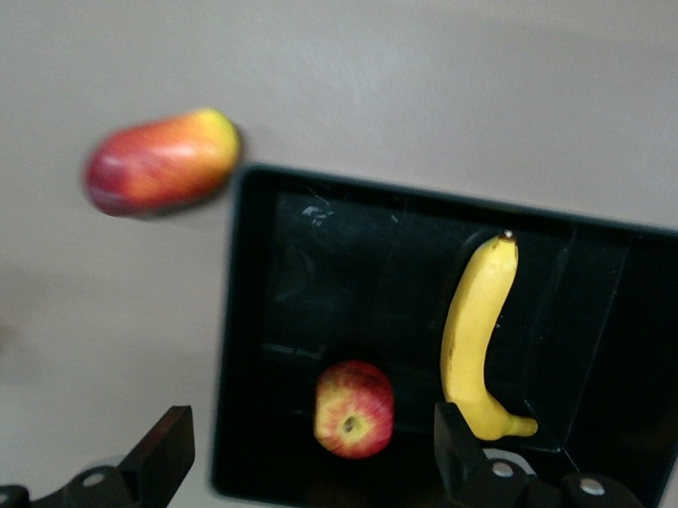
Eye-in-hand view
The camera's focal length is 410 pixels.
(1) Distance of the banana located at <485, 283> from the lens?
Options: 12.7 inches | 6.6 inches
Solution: 12.7 inches
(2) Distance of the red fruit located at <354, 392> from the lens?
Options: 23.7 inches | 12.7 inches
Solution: 12.7 inches
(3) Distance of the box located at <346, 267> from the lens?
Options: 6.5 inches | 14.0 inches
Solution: 14.0 inches
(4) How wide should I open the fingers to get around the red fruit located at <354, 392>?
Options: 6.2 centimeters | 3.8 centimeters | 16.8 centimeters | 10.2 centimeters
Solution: 6.2 centimeters
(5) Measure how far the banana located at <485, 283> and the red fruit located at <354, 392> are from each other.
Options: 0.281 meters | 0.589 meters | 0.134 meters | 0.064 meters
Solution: 0.134 meters
